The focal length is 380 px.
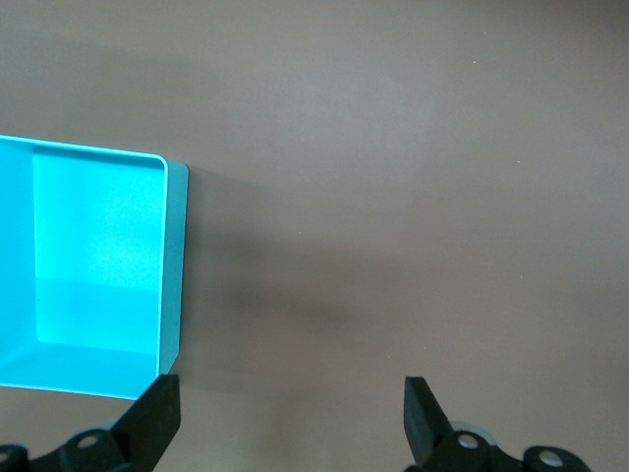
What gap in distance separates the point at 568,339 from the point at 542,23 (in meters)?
0.464

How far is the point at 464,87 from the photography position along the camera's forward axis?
521 millimetres

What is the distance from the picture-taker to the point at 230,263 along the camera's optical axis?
570mm

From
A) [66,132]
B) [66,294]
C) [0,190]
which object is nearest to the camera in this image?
[0,190]

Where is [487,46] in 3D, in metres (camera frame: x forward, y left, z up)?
(0.510, -0.230, 0.262)

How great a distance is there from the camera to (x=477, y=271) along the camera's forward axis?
571 millimetres

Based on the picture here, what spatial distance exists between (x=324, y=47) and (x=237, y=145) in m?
0.178

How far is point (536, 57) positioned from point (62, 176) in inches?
26.92

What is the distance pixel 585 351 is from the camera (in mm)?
596

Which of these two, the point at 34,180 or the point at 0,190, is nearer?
the point at 0,190

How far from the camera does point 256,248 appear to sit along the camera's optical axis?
56.5cm

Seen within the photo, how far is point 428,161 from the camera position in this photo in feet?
1.774

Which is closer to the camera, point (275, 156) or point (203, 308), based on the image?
point (275, 156)

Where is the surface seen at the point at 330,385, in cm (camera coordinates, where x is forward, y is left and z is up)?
(60.9, -2.1, -23.3)

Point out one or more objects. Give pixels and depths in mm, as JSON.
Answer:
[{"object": "bin", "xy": [174, 265], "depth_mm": 523}]

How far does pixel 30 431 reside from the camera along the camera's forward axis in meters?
0.626

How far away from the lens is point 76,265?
57.0 centimetres

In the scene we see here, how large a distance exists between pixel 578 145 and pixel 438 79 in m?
0.221
